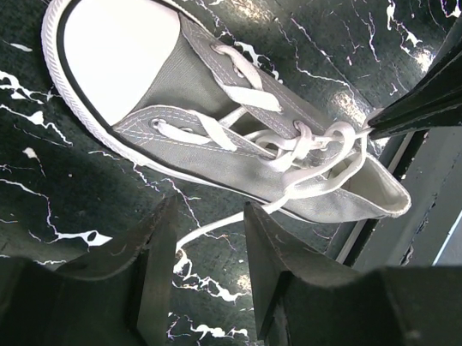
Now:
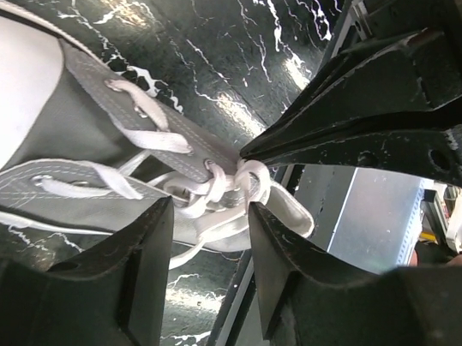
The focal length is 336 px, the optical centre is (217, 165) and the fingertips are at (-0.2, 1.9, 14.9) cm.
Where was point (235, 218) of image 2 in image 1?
[318, 174]
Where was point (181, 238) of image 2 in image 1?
[270, 198]
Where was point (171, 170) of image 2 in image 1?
[262, 126]
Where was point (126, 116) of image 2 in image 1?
[226, 74]
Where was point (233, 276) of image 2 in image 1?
[323, 253]
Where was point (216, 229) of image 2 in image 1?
[301, 186]
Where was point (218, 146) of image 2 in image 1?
[308, 111]
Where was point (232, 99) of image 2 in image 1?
[334, 77]
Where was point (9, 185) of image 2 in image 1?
[135, 125]
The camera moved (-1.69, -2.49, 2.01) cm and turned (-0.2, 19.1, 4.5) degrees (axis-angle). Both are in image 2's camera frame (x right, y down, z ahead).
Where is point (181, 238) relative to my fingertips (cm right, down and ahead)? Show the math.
Same point in image 1: (270, 198)
Lens distortion: small
With the camera's turn undone = (270, 198) rotated by (0.2, -19.1, -4.5) degrees = (159, 197)
Disparity in y = 197 - 238 = -41 px
Pixels from centre = 197 - 165 = 32 px
Depth = (focal length * move down - pixels from centre * move ahead) / disparity = (336 * (-2.49) - 32 * 2.01) / (-41) = (-836.64 - 64.32) / (-41) = -900.96 / (-41) = 22.0 cm
Right of the camera = (x - centre x) * depth / focal length = (181 - 217) * 22.0 / 336 = -2.4 cm
Down from the camera = (y - centre y) * depth / focal length = (238 - 165) * 22.0 / 336 = 4.8 cm
From the fingertips = (right, down, depth) - fingertips = (-2.4, 4.8, 22.0) - (-0.2, 1.9, 14.9) = (-2.2, 2.9, 7.1) cm
Between the fingers? no
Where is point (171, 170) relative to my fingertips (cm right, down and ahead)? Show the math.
Same point in image 1: (262, 126)
Lens distortion: small
With the camera's turn undone = (262, 126) rotated by (0.2, -19.1, -4.5) degrees = (146, 125)
Disparity in y = 125 - 170 = -45 px
Pixels from centre = 125 - 165 = -40 px
Depth = (focal length * move down - pixels from centre * move ahead) / disparity = (336 * (-2.49) - (-40) * 2.01) / (-45) = (-836.64 - (-80.4)) / (-45) = -756.24 / (-45) = 16.8 cm
Right of the camera = (x - centre x) * depth / focal length = (171 - 217) * 16.8 / 336 = -2.3 cm
Down from the camera = (y - centre y) * depth / focal length = (170 - 165) * 16.8 / 336 = 0.2 cm
From the fingertips = (right, down, depth) - fingertips = (-2.3, 0.2, 16.8) - (-0.2, 1.9, 14.9) = (-2.1, -1.7, 1.9) cm
Between the fingers? no
